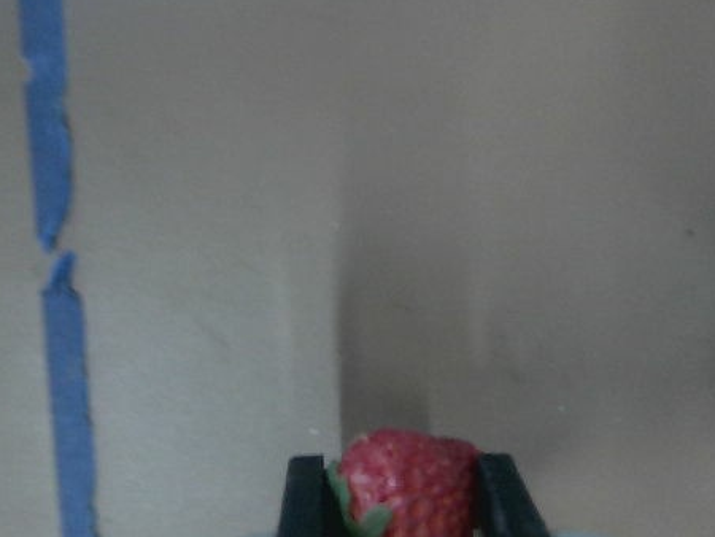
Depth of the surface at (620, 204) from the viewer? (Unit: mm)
I'd estimate 155 millimeters.

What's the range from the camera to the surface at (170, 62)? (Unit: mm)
It's roughly 155 millimeters from the lens.

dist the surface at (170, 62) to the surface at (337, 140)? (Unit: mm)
That's roughly 39 millimeters.

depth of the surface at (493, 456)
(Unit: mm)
Looks like 158 millimeters.

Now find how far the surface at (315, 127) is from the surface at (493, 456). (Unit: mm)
Somewhere around 79 millimeters.

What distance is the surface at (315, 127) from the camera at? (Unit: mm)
That's 156 millimeters.

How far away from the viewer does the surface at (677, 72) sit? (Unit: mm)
Around 150 millimeters.

